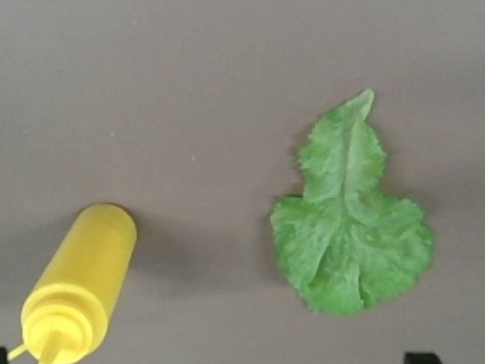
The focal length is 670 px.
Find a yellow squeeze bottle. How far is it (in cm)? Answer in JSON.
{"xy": [70, 305], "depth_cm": 35.8}
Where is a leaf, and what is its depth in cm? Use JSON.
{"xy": [354, 245], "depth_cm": 49.4}
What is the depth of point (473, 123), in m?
0.485
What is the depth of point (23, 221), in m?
0.501
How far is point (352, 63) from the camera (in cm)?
47.5
